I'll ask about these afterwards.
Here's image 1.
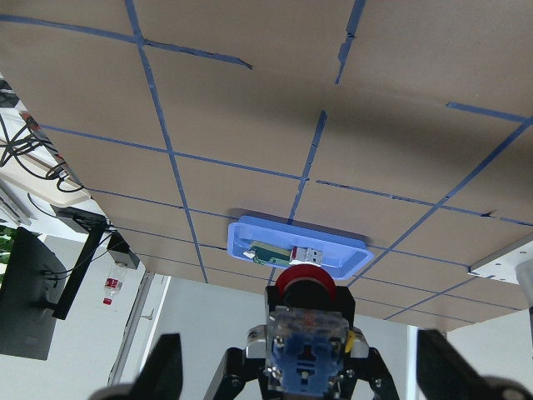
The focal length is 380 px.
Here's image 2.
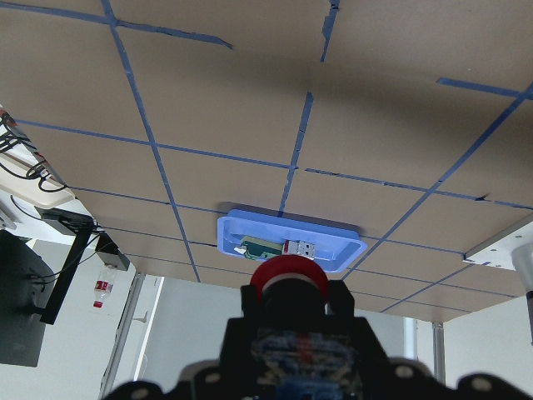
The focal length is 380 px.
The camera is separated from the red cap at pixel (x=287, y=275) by 18.4 centimetres.
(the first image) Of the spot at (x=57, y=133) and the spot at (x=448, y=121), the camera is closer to the spot at (x=448, y=121).
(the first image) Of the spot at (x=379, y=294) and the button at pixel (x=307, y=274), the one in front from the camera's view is the button at pixel (x=307, y=274).
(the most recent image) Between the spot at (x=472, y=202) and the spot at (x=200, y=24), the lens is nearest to the spot at (x=200, y=24).
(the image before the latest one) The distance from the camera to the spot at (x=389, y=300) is 128.6 centimetres.
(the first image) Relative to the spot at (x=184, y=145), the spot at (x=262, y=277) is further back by 65.0 centimetres.
